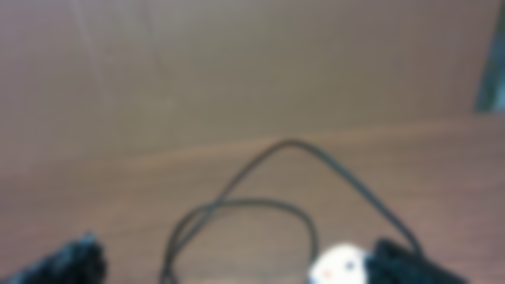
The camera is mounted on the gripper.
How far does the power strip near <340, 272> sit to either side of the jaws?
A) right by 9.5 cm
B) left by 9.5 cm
A) right by 9.5 cm
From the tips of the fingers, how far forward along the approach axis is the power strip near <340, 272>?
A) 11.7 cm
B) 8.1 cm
A) 11.7 cm
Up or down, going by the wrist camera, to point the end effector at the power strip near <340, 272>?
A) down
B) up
A) down
